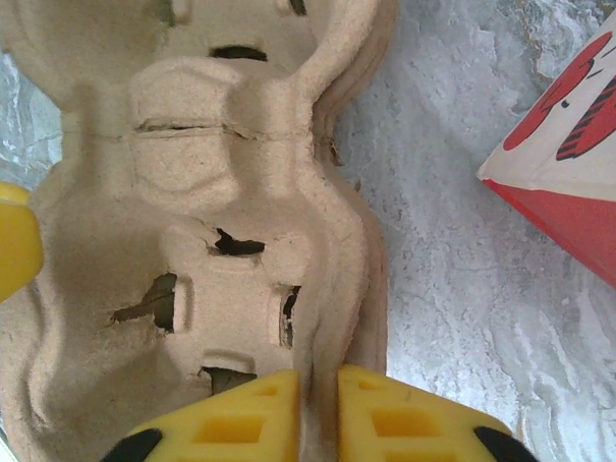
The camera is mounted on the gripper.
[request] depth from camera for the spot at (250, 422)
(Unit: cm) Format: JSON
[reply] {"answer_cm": 6.9}
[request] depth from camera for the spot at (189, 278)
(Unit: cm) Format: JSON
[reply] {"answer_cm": 14.1}
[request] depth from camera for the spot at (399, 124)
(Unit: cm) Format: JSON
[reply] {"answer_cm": 15.1}
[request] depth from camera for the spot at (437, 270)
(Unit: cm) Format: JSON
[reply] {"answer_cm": 15.5}
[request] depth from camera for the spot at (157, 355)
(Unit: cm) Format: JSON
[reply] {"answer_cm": 14.1}
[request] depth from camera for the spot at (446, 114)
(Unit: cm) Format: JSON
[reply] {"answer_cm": 14.7}
